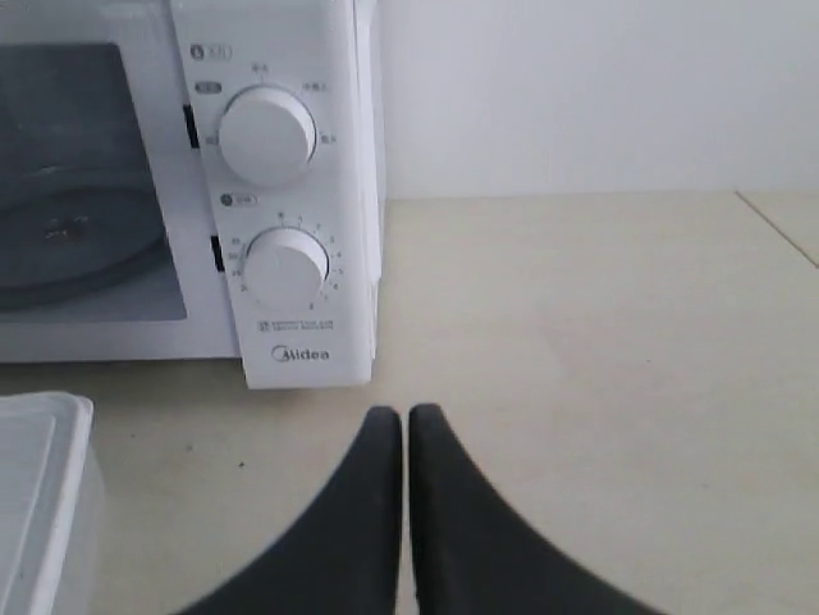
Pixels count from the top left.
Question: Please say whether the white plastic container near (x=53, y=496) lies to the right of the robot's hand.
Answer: no

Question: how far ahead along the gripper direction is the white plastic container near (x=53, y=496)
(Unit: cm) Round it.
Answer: 14 centimeters

